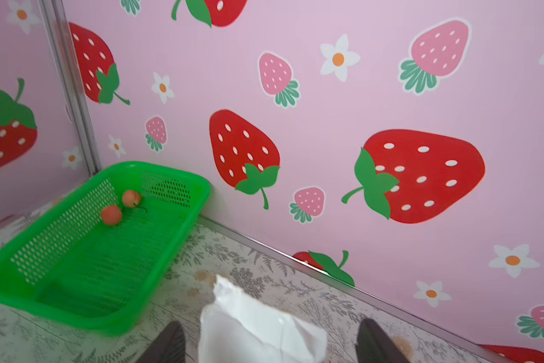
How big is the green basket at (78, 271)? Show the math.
Real span: about 37.3 cm
Edge pixels: (45, 318), (141, 162)
Span in pixels = sqrt((141 - 45)^2 + (318 - 162)^2) = 183 px
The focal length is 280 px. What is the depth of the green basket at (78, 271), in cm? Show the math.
Depth = focal length * real span / span in pixels = 280 * 37.3 / 183 = 57.1 cm
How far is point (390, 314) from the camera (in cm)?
56.0
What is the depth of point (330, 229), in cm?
58.8
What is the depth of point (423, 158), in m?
0.45
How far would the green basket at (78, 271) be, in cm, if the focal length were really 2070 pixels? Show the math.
Depth = focal length * real span / span in pixels = 2070 * 37.3 / 183 = 421.9 cm
